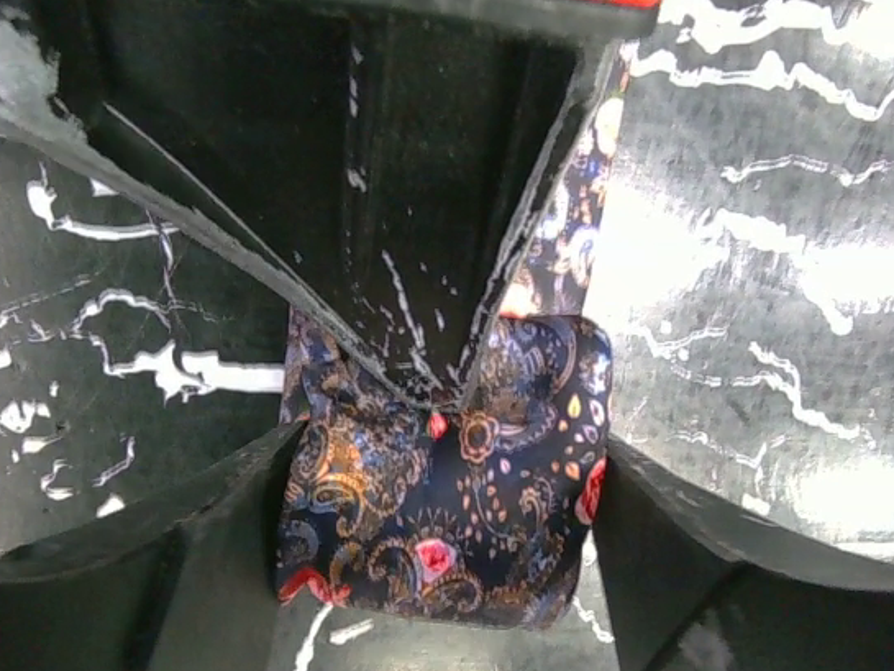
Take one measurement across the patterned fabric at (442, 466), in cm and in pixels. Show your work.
True size ~ 5.8 cm
Opposite edges: (293, 459), (603, 475)
Size in pixels = sqrt((603 - 293)**2 + (475 - 459)**2) = 310 px
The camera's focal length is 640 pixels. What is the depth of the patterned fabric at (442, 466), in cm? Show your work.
Depth = focal length * true size / size in pixels = 640 * 5.8 / 310 = 12.0 cm
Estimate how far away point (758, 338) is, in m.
0.17
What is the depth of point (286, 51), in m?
0.07
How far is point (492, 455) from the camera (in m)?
0.12
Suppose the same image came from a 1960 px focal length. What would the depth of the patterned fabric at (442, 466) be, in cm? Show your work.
Depth = focal length * true size / size in pixels = 1960 * 5.8 / 310 = 36.7 cm
